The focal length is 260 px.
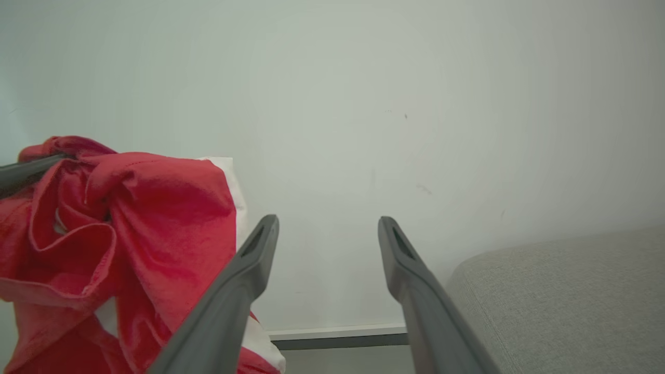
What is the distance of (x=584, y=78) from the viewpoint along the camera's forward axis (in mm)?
444

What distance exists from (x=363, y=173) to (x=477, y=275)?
297 mm

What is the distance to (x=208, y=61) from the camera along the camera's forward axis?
539mm

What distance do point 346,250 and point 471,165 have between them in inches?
13.47

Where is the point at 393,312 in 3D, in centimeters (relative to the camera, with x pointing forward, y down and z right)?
(67.7, 28.4, 17.2)

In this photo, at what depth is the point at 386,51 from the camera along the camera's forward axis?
48.4cm

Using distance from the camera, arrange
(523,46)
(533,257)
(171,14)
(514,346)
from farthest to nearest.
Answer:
1. (171,14)
2. (523,46)
3. (533,257)
4. (514,346)

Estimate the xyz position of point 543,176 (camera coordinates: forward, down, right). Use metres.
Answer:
(0.512, -0.064, 0.448)

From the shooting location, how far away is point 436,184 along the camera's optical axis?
55.1cm

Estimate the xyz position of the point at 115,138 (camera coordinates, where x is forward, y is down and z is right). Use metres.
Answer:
(0.632, -0.175, -0.546)

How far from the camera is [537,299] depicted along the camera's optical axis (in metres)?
0.311

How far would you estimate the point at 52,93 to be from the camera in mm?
617

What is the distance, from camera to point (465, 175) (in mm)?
536

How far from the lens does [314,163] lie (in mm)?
577

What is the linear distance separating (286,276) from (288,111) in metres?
0.421

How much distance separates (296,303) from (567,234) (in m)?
0.682

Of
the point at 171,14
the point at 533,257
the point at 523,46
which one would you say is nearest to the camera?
the point at 533,257

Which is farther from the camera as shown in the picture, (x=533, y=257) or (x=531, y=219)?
(x=531, y=219)

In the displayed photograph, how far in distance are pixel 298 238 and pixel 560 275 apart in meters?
0.505

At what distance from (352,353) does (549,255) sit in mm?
547

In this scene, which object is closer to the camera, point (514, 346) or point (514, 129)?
point (514, 346)

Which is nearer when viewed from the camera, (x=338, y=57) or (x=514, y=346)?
(x=514, y=346)

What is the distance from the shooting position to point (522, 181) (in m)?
0.522
